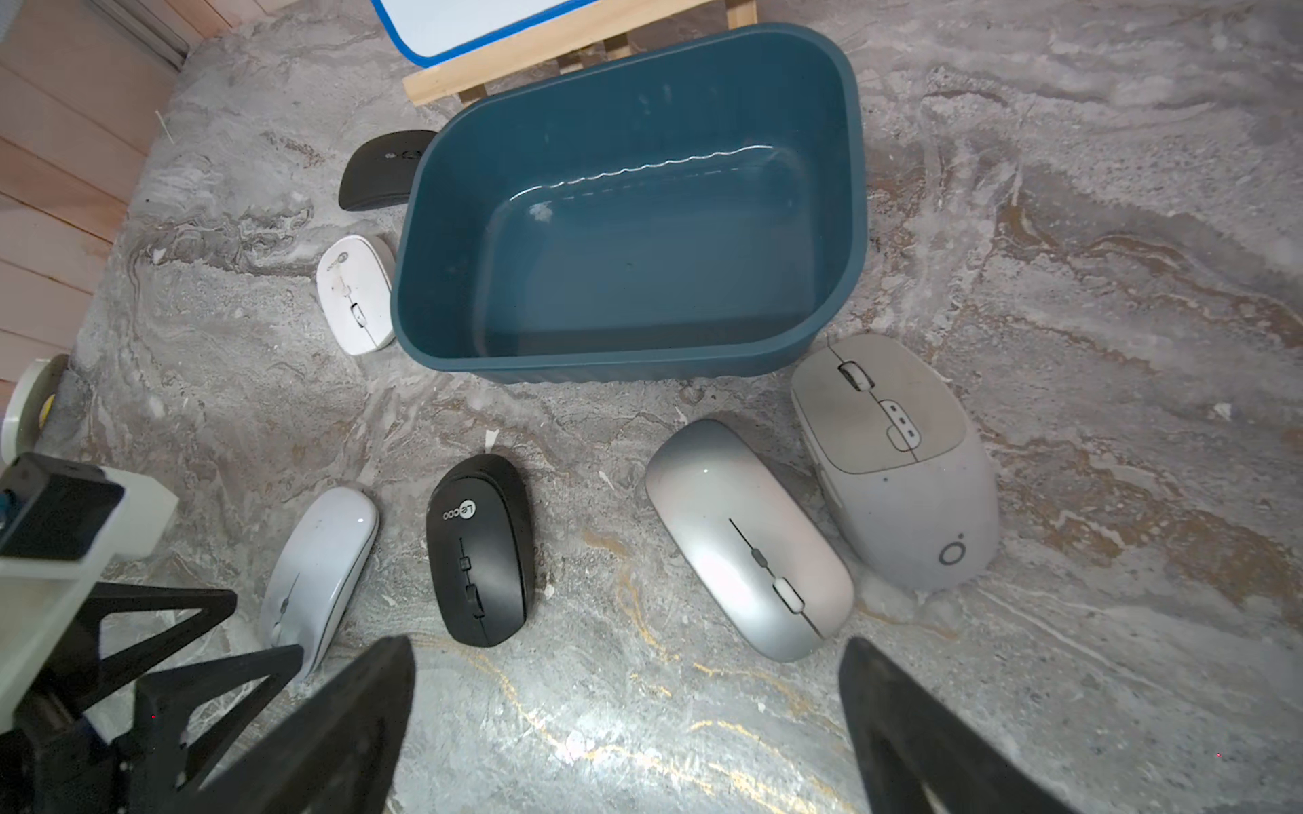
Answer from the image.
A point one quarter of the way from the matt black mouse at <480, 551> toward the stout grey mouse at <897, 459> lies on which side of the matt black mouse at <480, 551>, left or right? right
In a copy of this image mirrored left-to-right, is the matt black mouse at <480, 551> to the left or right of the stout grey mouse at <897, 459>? right
